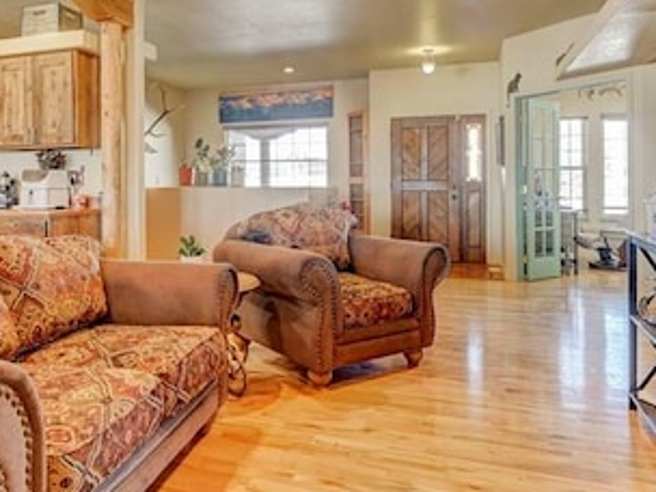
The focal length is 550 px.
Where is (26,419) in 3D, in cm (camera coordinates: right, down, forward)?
(-66, 37, 115)

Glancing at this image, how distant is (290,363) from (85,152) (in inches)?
94.4

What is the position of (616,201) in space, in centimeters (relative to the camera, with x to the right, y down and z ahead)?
(355, -60, 740)

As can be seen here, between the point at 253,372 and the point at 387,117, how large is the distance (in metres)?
4.54

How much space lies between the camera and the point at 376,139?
6.94 metres

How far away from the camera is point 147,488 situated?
1878mm

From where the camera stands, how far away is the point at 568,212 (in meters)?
6.92

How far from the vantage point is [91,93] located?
157 inches

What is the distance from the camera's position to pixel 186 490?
1.96 metres

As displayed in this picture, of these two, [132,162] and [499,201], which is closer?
[132,162]

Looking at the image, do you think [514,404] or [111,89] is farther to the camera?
[111,89]

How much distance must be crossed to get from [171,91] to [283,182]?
80.6 inches

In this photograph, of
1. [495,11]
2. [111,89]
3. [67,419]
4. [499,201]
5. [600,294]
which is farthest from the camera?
[499,201]

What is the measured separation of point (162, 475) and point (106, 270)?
0.88 meters

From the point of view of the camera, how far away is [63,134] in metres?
3.89

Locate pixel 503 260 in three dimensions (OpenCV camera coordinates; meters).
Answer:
(1.89, 0.12, 6.42)

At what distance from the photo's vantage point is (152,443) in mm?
1779

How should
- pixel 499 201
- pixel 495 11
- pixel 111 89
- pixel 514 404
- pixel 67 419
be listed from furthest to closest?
1. pixel 499 201
2. pixel 495 11
3. pixel 111 89
4. pixel 514 404
5. pixel 67 419

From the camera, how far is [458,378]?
10.4 feet

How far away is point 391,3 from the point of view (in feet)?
14.1

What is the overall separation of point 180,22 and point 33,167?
1.76 metres

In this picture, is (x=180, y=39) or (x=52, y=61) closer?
(x=52, y=61)

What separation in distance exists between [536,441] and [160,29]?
170 inches
